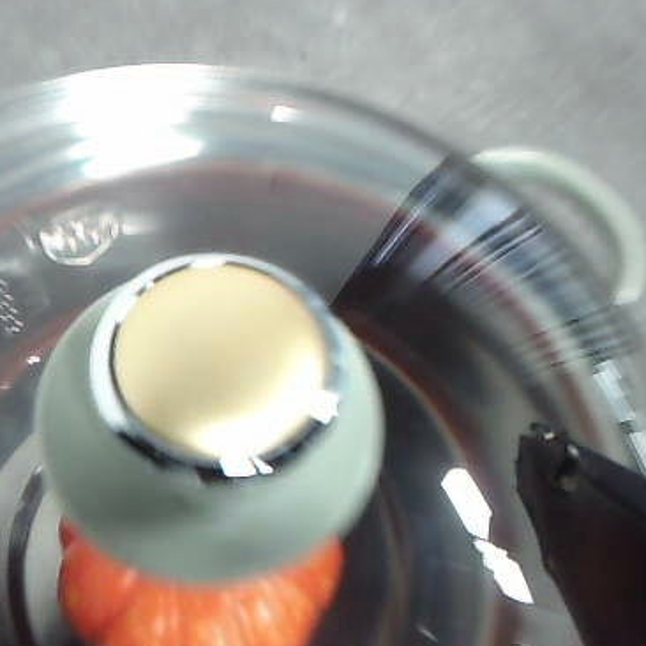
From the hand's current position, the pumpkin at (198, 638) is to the left.
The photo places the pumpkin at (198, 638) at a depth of 21 centimeters.
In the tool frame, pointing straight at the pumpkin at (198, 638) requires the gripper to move down.
